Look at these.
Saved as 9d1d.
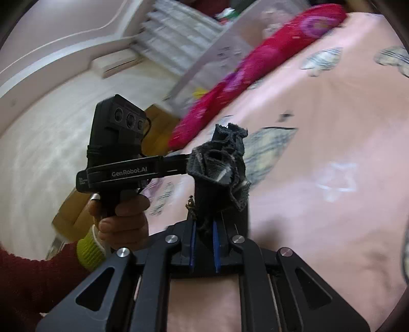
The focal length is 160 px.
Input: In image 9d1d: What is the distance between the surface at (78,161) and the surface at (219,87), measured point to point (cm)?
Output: 124.2cm
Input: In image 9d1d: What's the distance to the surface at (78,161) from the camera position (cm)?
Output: 102.0cm
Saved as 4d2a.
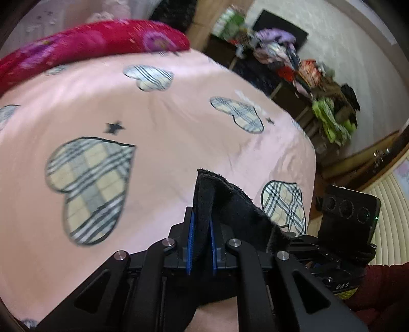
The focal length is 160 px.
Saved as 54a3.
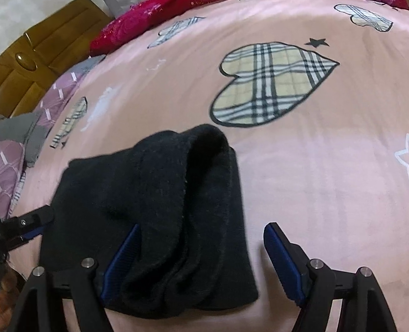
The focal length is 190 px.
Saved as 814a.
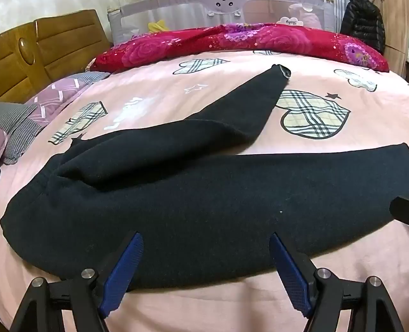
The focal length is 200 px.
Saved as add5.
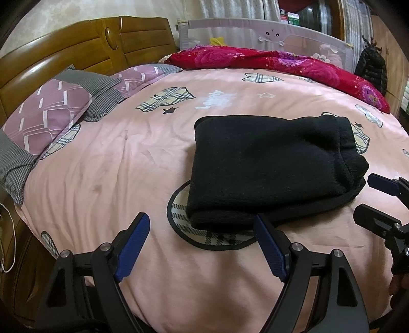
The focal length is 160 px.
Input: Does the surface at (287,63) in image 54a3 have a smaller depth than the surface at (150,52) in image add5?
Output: Yes
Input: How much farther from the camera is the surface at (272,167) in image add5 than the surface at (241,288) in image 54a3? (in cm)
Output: 3.2cm
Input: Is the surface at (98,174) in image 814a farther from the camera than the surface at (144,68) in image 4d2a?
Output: No
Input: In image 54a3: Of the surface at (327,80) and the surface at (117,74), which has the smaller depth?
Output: The surface at (327,80)
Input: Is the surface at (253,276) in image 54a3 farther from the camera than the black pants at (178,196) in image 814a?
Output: No
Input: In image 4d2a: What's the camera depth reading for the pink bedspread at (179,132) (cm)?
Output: 37.6cm
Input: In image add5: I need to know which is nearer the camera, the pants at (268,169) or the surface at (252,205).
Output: The surface at (252,205)
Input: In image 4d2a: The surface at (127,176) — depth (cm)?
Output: 26.7cm
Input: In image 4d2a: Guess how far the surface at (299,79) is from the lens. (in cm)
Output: 132.3cm
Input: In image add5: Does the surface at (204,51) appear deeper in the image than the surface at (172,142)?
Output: Yes
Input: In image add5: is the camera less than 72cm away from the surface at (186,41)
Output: No
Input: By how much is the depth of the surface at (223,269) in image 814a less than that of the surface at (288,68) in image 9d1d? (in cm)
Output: 32.4cm
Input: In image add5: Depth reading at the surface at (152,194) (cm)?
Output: 19.6cm
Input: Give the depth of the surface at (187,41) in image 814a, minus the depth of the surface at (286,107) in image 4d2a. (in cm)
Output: -79.9cm
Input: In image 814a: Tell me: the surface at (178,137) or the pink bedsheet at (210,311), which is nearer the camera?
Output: The pink bedsheet at (210,311)
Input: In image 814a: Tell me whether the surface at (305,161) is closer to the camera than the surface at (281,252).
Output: No
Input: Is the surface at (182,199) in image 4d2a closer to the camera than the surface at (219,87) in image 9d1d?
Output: Yes
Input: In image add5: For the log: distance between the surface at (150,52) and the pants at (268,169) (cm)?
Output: 149.2cm
